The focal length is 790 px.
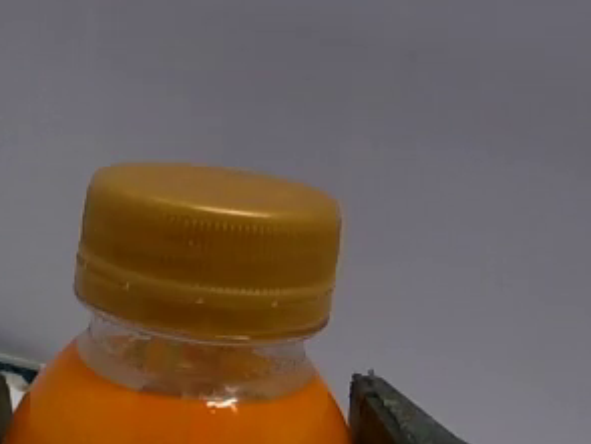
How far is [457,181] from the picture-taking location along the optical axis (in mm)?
573

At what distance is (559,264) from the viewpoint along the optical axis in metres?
0.611

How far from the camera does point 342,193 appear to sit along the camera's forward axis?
23.05 inches

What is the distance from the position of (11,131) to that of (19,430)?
1.612 feet

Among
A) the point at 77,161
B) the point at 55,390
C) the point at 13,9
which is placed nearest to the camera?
the point at 55,390

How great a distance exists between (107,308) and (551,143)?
1.594 ft

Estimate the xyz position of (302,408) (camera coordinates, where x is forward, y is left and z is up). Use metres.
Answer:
(0.119, -0.001, -0.028)

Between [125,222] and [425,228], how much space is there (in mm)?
504

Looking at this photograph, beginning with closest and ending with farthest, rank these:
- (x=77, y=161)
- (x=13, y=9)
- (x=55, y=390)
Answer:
1. (x=55, y=390)
2. (x=13, y=9)
3. (x=77, y=161)

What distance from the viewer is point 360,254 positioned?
0.617 meters

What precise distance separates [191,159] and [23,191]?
0.461 ft

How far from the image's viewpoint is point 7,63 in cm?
53.6

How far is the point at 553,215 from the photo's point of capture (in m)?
0.587

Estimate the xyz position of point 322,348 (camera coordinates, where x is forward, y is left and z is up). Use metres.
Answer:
(0.681, -0.023, -0.110)

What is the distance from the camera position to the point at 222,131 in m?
0.559

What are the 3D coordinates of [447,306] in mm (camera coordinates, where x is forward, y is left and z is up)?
(643, -120, -69)

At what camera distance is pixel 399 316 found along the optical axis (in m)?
0.652

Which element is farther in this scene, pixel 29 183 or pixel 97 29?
pixel 29 183

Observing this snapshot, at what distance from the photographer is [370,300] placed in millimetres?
644

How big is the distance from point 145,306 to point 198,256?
0.011 metres

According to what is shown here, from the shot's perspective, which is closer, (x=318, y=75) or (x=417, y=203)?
(x=318, y=75)

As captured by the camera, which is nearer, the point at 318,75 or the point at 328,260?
the point at 328,260

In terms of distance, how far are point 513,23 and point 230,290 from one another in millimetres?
440
